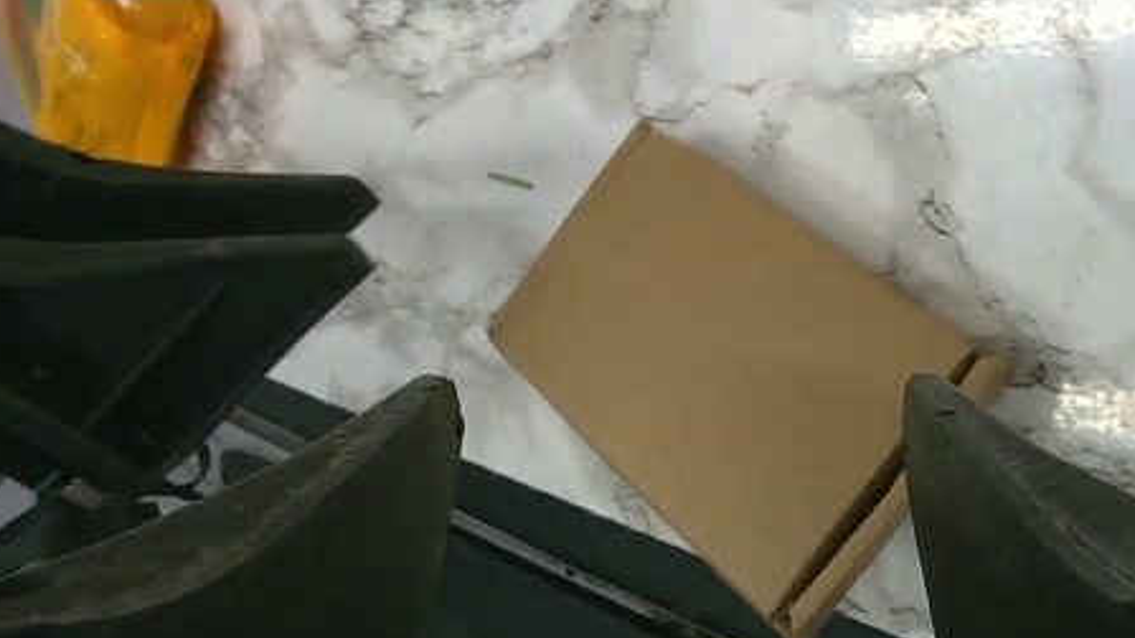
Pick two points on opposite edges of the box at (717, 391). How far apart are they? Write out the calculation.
Real size ≈ 9.0 cm
Edges: (642, 493), (829, 242)
Apparent size = sqrt((829 - 642)^2 + (493 - 242)^2) = 313 px
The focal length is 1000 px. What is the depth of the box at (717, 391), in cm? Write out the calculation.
Distance = focal length * real size / apparent size = 1000 * 9.0 / 313 = 28.8 cm
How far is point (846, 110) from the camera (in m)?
0.284
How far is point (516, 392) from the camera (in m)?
0.401
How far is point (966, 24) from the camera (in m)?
0.257
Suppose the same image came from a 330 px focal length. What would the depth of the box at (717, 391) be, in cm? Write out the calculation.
Distance = focal length * real size / apparent size = 330 * 9.0 / 313 = 9.5 cm
